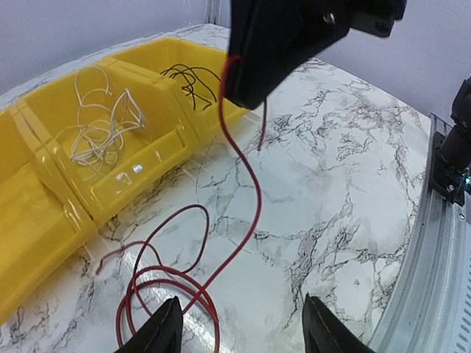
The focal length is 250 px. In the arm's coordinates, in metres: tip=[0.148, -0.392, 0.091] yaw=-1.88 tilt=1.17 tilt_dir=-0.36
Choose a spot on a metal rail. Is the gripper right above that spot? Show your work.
Metal rail: pixel (441, 265)
Going straight down, the gripper lands at: (229, 333)
Error right in the picture ≈ 0.231 m
Error up in the picture ≈ 0.042 m
Picture right, in the arm's axes = (cos(yaw), sin(yaw)) = (cos(-1.88), sin(-1.88)) = (-0.304, -0.953)
Picture up, in the arm's axes = (-sin(yaw), cos(yaw)) = (0.953, -0.304)
Move = error right · picture right + error up · picture up = 0.231 · (-0.304, -0.953) + 0.042 · (0.953, -0.304) = (-0.030, -0.233) m
Goal = tip + move = (0.148, -0.392) + (-0.030, -0.233) = (0.118, -0.625) m
Length of the move = √((-0.030)² + (-0.233)²) = 0.235 m
Lined up (within 0.02 m)? 0.235 ≥ 0.02, so no
